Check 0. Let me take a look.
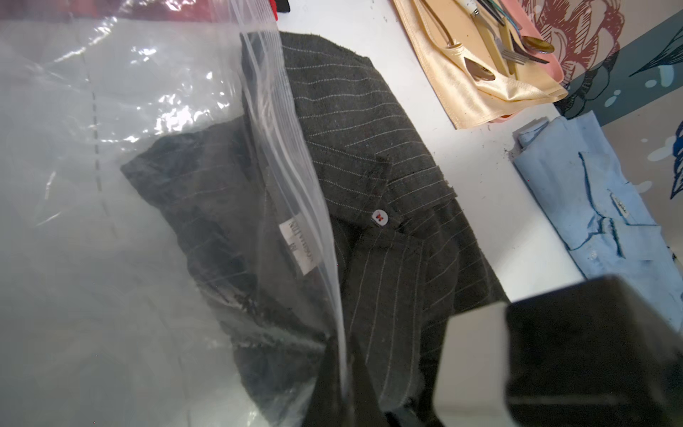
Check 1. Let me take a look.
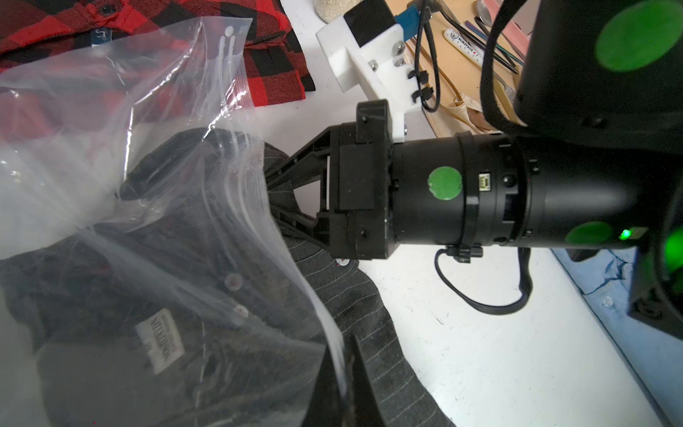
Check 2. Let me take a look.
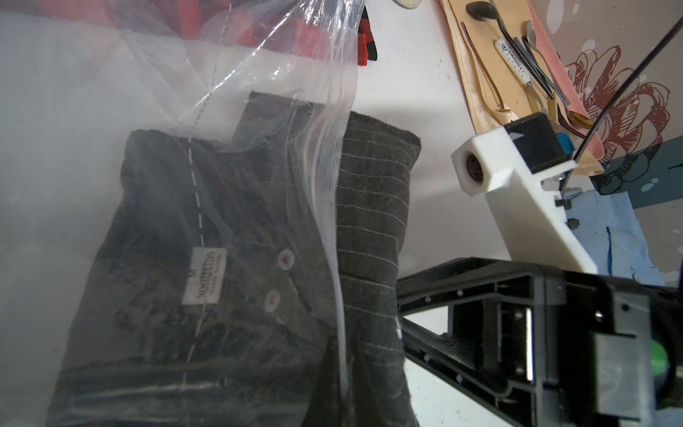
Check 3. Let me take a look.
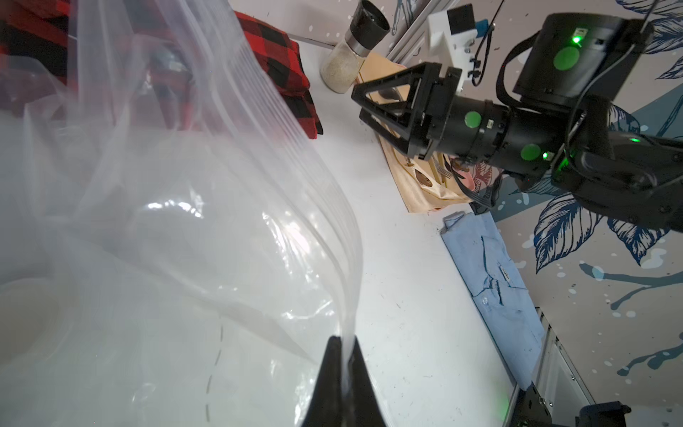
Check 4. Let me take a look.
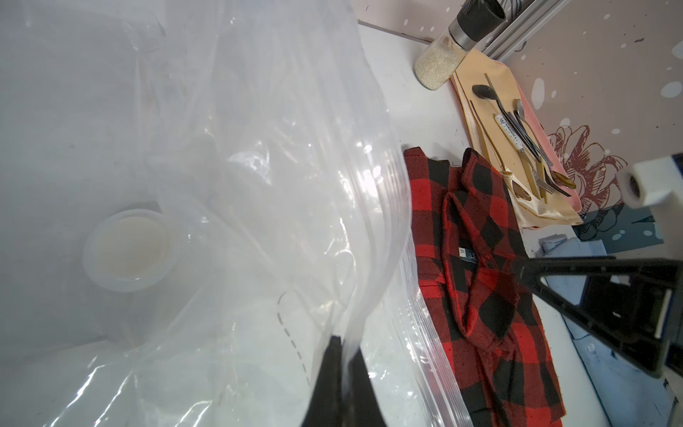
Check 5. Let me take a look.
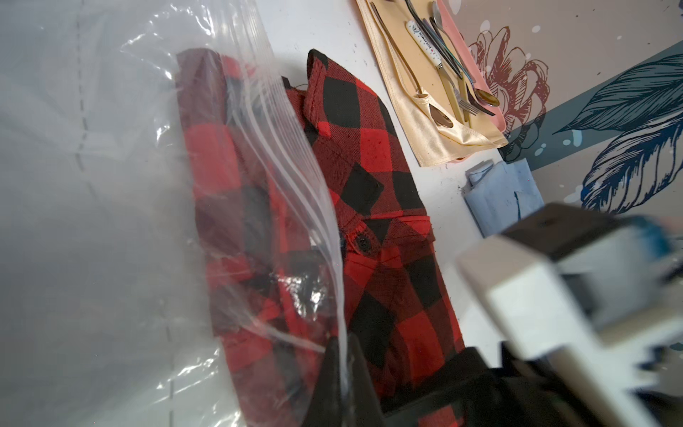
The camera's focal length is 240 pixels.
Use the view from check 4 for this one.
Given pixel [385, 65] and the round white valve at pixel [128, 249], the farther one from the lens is pixel [385, 65].
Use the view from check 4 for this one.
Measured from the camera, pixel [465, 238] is 0.30 m away.
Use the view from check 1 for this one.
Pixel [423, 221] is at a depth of 0.11 m.
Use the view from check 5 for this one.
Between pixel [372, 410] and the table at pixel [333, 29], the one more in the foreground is pixel [372, 410].
